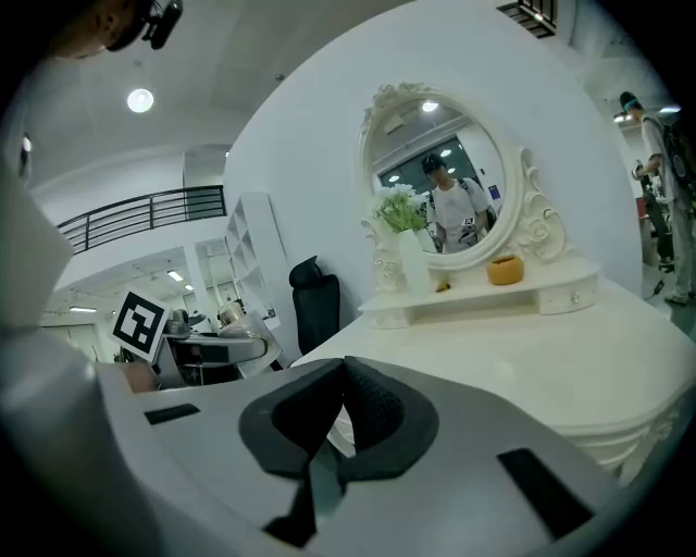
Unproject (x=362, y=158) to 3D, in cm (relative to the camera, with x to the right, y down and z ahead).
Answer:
(6.0, -46.1, 56.3)

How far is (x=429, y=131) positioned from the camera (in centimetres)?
43.4

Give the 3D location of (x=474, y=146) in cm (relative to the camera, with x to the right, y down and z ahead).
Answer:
(40.9, -41.6, 36.5)

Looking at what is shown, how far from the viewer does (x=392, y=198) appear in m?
0.45

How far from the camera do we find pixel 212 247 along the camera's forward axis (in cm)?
301.6

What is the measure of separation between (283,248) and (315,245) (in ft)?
1.51

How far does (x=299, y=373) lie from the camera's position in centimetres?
8.5

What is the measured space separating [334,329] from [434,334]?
1.800 feet

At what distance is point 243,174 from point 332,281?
2.11 metres

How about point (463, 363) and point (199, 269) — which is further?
point (199, 269)

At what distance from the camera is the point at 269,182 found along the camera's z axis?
1308mm

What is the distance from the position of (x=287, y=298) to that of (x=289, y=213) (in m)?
0.66

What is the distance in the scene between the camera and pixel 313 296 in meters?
1.01

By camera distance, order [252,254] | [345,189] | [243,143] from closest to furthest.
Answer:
1. [345,189]
2. [252,254]
3. [243,143]

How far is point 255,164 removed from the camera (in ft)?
4.84

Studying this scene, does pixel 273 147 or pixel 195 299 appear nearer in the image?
pixel 273 147

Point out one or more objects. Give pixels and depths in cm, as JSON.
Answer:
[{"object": "bottle", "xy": [235, 319], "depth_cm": 19.6}]

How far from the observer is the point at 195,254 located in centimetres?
239.2
